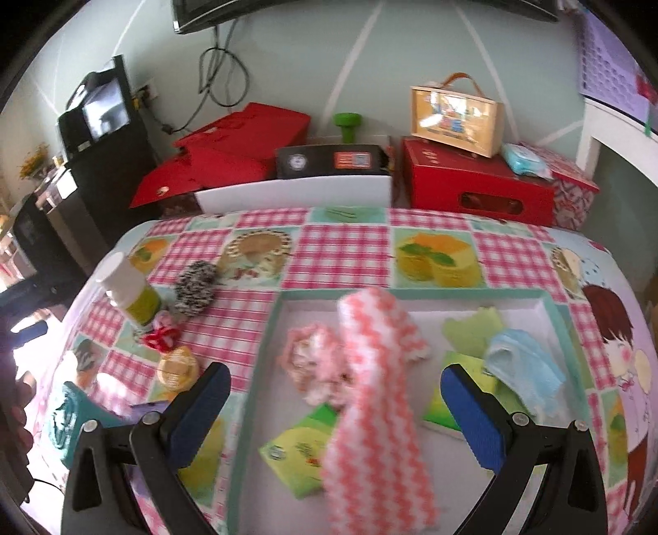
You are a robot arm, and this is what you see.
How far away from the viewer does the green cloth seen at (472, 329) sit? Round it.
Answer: 21 cm
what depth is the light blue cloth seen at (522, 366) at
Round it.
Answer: 15 cm
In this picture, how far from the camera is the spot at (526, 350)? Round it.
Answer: 16 cm
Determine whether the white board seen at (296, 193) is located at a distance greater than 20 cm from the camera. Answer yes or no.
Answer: yes
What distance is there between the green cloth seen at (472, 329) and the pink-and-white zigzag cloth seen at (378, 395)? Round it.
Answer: 13 cm
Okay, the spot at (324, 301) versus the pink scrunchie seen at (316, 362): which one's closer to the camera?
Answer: the pink scrunchie seen at (316, 362)
